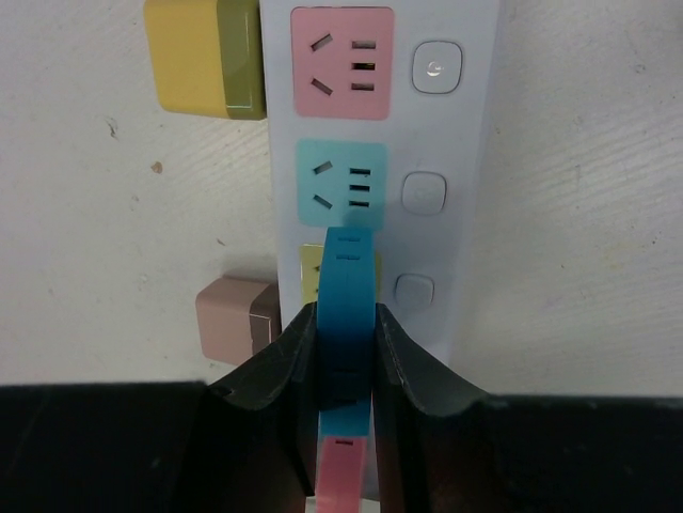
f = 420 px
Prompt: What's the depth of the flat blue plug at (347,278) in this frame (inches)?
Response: about 4.9in

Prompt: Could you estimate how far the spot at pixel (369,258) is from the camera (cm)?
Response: about 13.1cm

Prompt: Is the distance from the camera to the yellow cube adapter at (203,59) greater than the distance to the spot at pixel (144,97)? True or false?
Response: false

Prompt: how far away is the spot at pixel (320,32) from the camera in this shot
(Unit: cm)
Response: about 13.1cm

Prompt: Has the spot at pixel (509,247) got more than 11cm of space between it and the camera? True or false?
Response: true

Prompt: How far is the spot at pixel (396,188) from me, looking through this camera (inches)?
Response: about 5.9in

